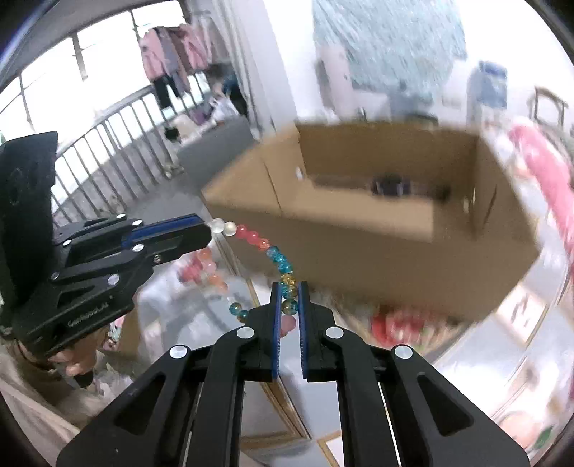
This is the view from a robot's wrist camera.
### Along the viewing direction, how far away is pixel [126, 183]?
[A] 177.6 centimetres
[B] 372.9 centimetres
[A] 177.6 centimetres

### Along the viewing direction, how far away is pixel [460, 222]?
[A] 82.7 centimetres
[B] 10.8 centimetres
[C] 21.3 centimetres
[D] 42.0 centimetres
[C] 21.3 centimetres

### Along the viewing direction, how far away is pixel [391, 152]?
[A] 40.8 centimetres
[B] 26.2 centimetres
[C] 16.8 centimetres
[B] 26.2 centimetres

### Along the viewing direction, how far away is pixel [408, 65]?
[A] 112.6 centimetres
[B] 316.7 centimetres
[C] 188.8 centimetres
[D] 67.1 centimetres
[A] 112.6 centimetres

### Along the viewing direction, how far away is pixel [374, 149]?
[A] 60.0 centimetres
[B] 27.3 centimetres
[B] 27.3 centimetres

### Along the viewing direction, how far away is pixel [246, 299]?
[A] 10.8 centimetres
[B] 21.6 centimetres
[B] 21.6 centimetres

